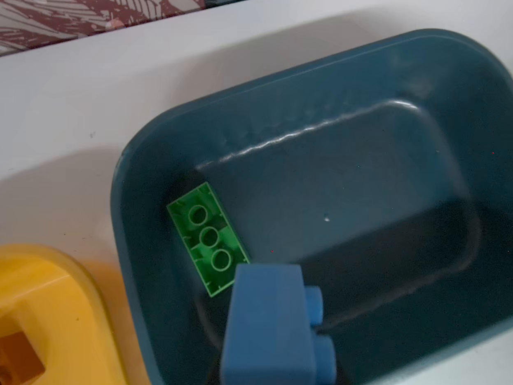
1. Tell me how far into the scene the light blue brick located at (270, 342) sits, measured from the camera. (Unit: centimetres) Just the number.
6.1
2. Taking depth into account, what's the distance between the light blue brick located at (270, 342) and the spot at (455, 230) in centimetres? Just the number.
20.5
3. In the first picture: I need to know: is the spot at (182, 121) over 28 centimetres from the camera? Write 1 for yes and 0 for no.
0
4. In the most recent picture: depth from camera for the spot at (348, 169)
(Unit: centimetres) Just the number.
21.5
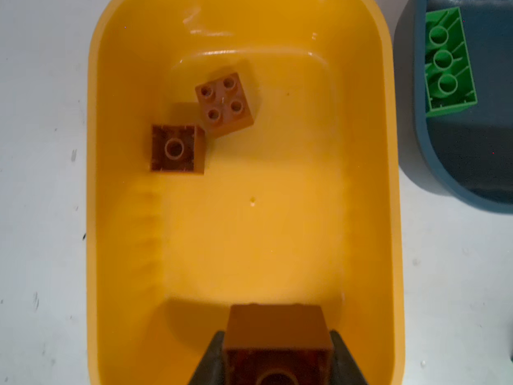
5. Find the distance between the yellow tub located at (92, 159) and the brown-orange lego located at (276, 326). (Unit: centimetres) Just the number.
12.8
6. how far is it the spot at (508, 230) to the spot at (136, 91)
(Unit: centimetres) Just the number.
28.0
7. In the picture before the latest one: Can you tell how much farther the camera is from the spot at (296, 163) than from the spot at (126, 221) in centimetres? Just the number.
6.2
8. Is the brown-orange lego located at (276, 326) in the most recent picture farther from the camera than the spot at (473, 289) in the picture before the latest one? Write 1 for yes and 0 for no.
0
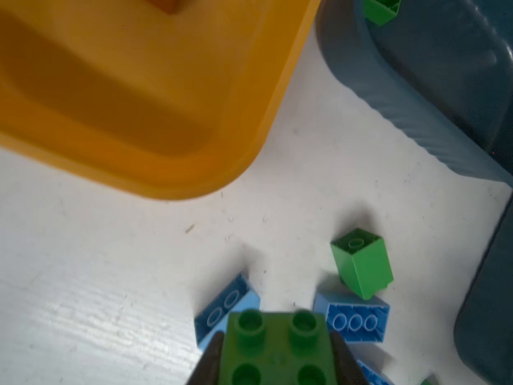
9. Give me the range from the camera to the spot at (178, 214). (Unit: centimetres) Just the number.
20.1
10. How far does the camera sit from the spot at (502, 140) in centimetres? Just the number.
26.6
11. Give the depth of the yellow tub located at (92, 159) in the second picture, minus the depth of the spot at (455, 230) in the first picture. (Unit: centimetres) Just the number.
-4.9
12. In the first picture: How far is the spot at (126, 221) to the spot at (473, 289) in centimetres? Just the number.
21.4
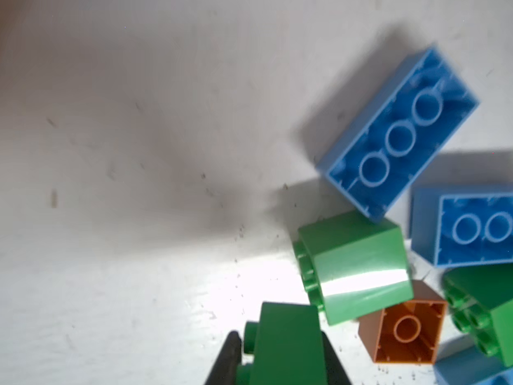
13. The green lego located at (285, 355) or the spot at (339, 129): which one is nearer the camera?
green lego located at (285, 355)
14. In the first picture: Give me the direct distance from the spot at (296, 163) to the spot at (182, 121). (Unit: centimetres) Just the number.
9.3
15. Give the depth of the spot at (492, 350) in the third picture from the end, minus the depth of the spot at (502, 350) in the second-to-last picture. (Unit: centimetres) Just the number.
-4.7
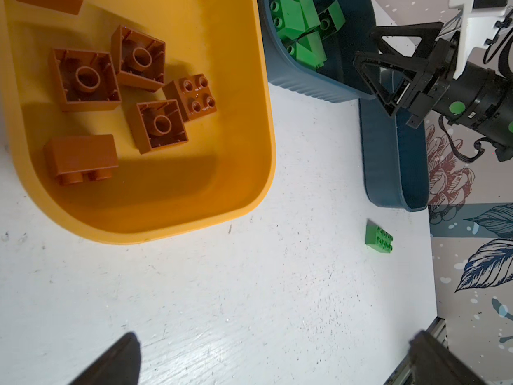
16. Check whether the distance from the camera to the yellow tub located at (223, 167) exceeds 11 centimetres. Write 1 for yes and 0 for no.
1
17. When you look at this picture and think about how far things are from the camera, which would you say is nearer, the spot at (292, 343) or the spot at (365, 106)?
spot at (292, 343)
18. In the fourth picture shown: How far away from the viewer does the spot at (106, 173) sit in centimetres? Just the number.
13.2
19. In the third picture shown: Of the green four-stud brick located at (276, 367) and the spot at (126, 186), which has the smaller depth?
green four-stud brick located at (276, 367)
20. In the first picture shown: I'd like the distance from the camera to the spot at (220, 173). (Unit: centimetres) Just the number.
21.4
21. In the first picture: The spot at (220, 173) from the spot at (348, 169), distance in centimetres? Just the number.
10.0
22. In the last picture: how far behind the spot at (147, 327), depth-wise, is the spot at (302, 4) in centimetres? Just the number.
10.7
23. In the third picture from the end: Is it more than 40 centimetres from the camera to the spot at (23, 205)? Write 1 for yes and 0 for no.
0
